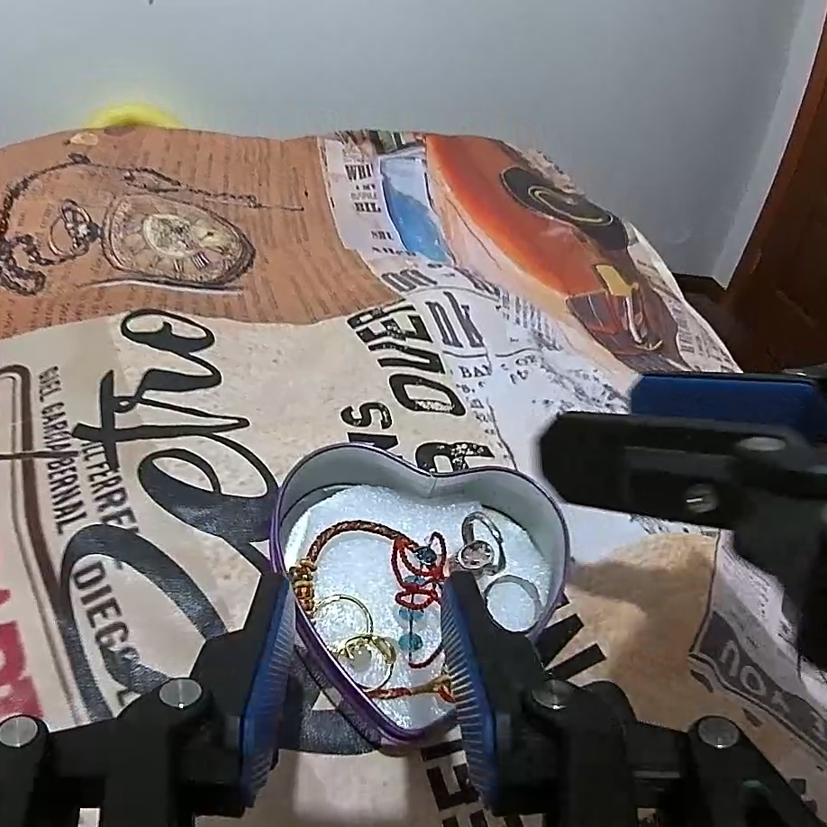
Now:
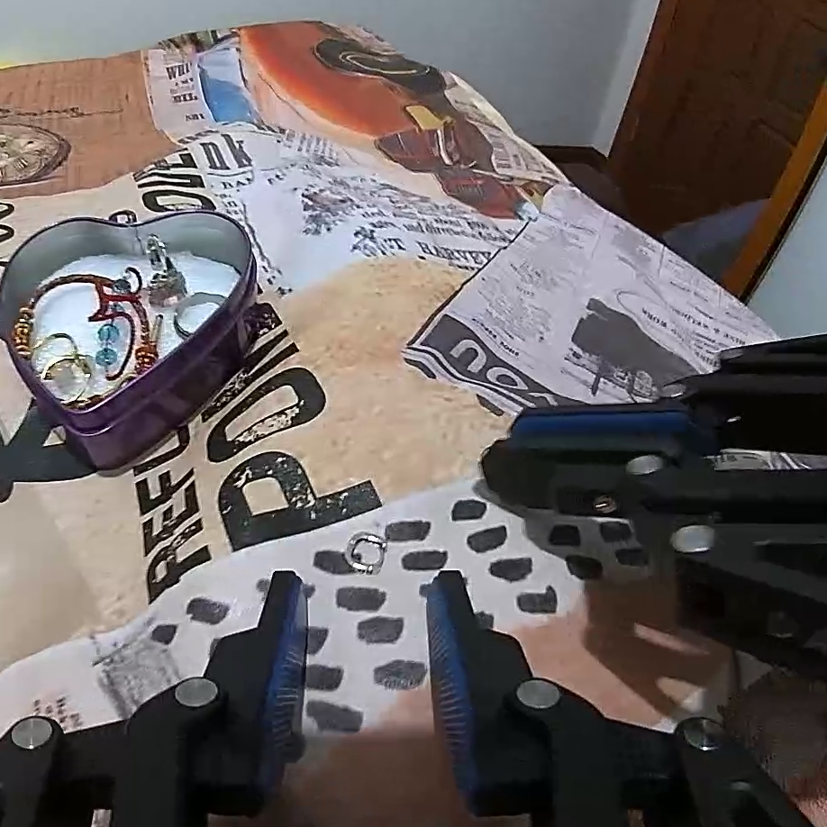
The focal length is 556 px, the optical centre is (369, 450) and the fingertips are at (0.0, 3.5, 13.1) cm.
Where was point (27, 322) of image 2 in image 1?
[312, 574]
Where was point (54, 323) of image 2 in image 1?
[342, 580]
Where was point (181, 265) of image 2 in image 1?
[486, 533]
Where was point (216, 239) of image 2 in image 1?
[523, 507]
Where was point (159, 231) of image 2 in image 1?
[460, 484]
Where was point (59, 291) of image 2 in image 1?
[346, 538]
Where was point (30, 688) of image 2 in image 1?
out of view
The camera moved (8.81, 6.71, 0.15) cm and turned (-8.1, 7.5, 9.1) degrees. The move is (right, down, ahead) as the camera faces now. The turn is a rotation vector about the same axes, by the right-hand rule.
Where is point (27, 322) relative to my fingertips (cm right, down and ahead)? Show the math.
In image 1: (312, 574)
Lens distortion: too large to triangulate
Depth ≈ 17.1 cm
Right of the camera ≈ -12.5 cm
Down from the camera ≈ -4.7 cm
Offset = (right, down, depth) − fingertips = (-12.5, -4.7, 17.1) − (0.0, 3.5, 13.1) = (-12.5, -8.2, 4.0) cm
Is that point where the fingertips would close? no
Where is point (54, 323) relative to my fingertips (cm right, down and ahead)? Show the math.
In image 1: (342, 580)
Lens distortion: too large to triangulate
Depth ≈ 17.4 cm
Right of the camera ≈ -11.4 cm
Down from the camera ≈ -4.6 cm
Offset = (right, down, depth) − fingertips = (-11.4, -4.6, 17.4) − (0.0, 3.5, 13.1) = (-11.4, -8.1, 4.3) cm
Is that point where the fingertips would close? no
